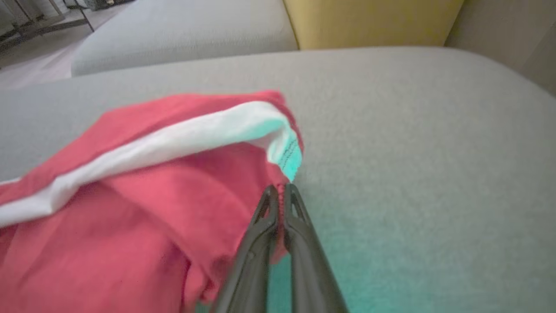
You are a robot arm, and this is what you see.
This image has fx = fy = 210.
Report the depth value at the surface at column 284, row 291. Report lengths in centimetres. 11.6 centimetres.
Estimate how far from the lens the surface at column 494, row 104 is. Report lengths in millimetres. 211 millimetres.
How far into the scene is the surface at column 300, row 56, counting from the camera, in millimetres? 297 millimetres.
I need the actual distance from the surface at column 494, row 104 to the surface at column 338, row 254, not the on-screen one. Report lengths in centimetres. 23.8 centimetres.
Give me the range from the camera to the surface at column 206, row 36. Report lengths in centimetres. 47.0 centimetres.
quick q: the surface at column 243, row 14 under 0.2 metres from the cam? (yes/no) No.
